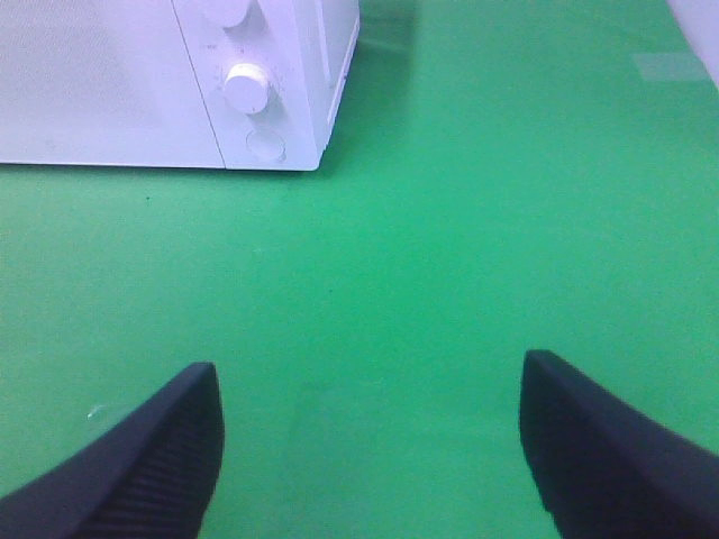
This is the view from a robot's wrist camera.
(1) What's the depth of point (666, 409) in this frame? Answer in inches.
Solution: 14.7 in
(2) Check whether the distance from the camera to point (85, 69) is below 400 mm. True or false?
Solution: false
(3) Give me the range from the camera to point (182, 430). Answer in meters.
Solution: 0.104 m
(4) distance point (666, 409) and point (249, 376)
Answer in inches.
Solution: 11.1 in
